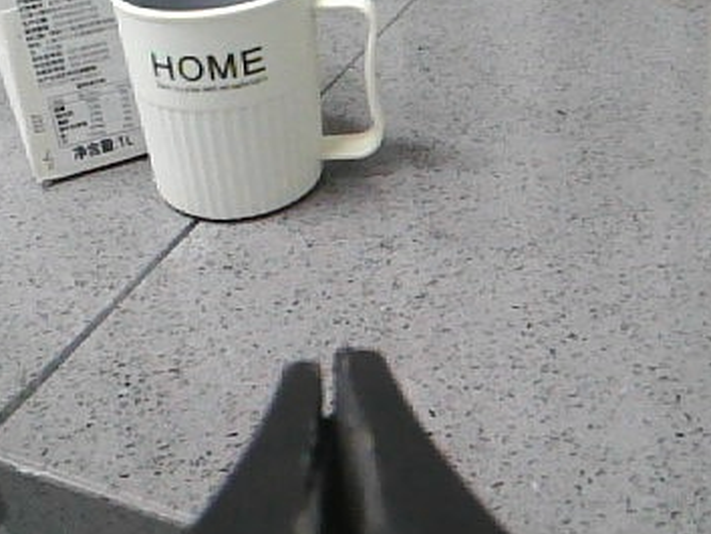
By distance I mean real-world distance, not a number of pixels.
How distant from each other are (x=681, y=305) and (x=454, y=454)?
10.7 cm

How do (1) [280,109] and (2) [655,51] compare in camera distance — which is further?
(2) [655,51]

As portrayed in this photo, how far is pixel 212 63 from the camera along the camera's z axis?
371 millimetres

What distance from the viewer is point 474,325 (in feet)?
1.17

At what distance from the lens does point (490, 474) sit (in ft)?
0.99

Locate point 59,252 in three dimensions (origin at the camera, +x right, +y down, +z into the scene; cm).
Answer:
(-12.3, -0.6, 41.2)

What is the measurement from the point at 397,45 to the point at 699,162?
19.0 centimetres

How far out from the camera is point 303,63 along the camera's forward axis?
1.286 feet

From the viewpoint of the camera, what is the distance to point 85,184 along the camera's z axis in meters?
0.46

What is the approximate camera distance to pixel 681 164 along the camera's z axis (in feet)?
1.42

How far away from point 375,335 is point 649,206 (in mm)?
133

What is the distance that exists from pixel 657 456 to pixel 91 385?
185 millimetres

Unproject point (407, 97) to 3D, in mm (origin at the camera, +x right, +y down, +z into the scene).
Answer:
(27, -86, 502)

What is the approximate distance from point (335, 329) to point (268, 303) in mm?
30

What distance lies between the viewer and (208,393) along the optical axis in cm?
33.8

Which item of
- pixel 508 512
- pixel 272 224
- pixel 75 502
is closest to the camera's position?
pixel 508 512

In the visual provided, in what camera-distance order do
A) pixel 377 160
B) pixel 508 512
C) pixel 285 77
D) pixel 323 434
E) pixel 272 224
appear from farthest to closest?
pixel 377 160
pixel 272 224
pixel 285 77
pixel 508 512
pixel 323 434

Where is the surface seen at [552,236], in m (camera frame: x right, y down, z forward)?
(0.078, -0.012, 0.396)

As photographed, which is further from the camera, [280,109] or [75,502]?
[280,109]

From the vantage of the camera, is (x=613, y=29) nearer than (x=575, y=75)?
No

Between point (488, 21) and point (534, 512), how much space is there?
0.35 metres

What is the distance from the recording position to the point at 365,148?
1.430ft

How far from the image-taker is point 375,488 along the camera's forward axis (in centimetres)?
8.7
